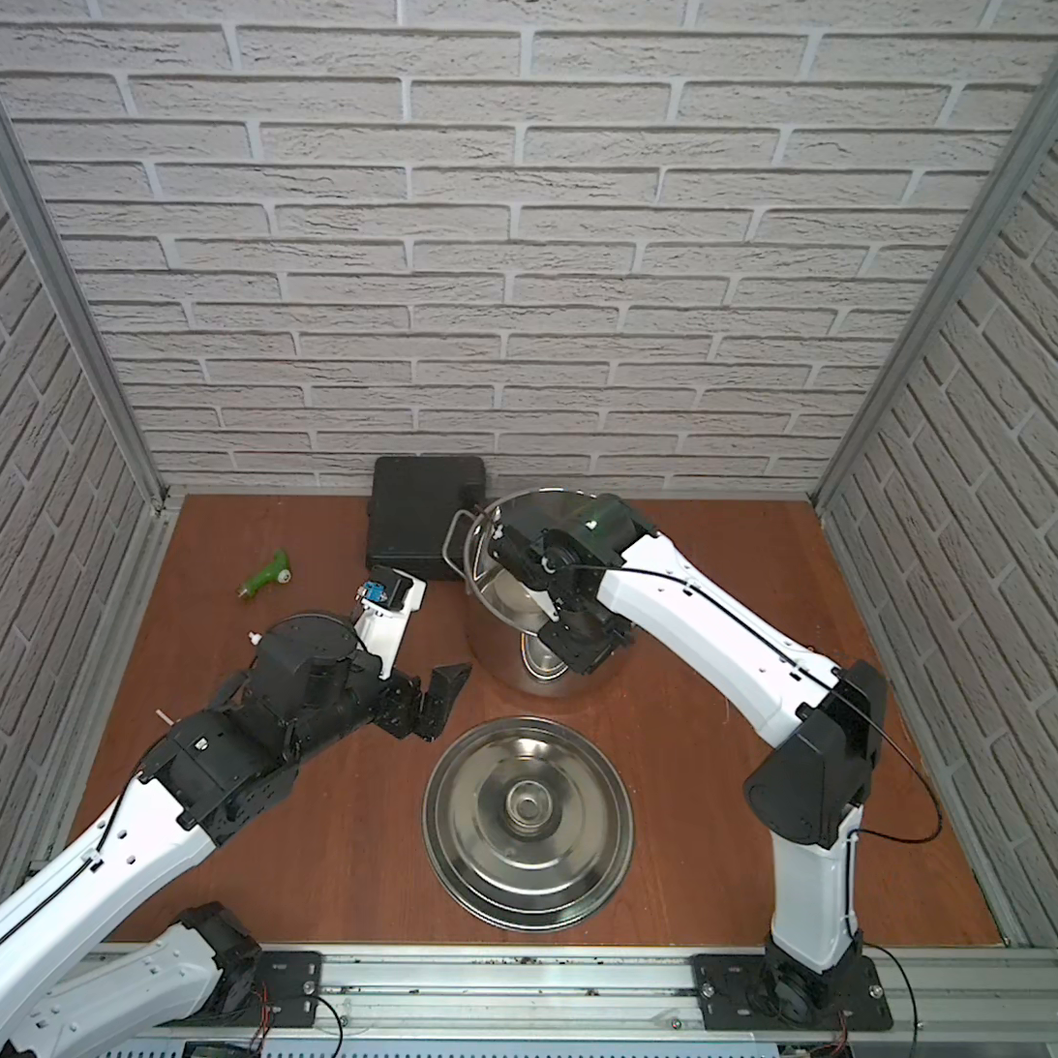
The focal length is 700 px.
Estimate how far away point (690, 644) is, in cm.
54.5
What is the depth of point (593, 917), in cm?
80.7
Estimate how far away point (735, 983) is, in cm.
74.9
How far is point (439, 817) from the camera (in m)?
0.872
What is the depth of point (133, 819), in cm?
46.5
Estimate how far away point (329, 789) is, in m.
0.901
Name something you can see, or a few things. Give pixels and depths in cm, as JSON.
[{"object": "stainless steel pot lid", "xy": [529, 820], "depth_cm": 85.8}, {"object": "black plastic tool case", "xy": [413, 498], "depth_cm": 116.0}, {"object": "green plastic tap fitting", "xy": [277, 569], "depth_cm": 109.3}, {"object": "aluminium front rail", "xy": [413, 996], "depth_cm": 76.6}, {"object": "small green circuit board", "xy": [194, 1057], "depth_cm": 73.7}]
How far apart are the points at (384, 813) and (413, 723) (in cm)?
31.8
